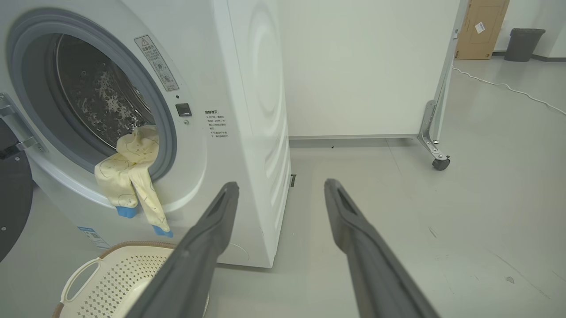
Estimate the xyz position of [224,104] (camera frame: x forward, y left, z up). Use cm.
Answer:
(32.6, 8.6, 8.0)

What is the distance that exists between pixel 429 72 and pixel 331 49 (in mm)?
394

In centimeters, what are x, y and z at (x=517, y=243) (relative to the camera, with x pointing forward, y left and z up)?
(58.5, -67.6, -24.5)

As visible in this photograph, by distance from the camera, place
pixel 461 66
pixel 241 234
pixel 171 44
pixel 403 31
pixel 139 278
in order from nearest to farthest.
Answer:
pixel 171 44
pixel 241 234
pixel 139 278
pixel 403 31
pixel 461 66

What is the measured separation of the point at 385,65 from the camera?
0.83m

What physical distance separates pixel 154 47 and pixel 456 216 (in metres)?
0.91

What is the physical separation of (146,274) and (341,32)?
99.9cm

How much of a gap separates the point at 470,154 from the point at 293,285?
951 millimetres

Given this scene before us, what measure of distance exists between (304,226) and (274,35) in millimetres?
573

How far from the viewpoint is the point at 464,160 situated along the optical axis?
2.993 ft

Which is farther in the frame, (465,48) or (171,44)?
(465,48)

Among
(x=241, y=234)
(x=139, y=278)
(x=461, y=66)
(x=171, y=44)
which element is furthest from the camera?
(x=461, y=66)

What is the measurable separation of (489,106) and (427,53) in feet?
2.92

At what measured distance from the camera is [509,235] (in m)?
0.61

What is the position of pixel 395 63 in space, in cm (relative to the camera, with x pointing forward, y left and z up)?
(82.6, -43.6, 36.5)

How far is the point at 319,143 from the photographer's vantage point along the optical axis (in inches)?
45.46

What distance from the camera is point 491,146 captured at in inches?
38.16

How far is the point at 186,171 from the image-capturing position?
0.45 meters

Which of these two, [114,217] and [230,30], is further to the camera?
[114,217]

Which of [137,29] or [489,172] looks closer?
[137,29]

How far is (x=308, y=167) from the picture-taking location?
0.99m

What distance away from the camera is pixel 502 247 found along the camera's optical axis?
1.906 feet

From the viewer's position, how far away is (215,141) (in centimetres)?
36.7
